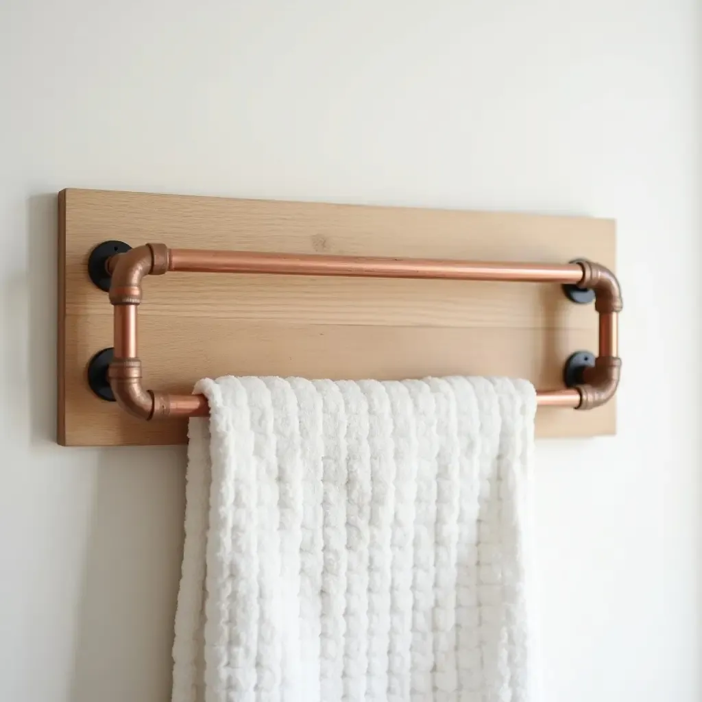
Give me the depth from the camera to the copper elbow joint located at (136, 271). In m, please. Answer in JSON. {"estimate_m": 1.22}
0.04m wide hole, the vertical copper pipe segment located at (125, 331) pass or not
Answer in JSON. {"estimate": true}
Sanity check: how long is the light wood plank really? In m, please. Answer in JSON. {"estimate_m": 0.48}
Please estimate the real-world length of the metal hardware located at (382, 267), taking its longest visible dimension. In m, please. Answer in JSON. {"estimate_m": 0.44}
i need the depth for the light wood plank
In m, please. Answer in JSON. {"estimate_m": 1.35}
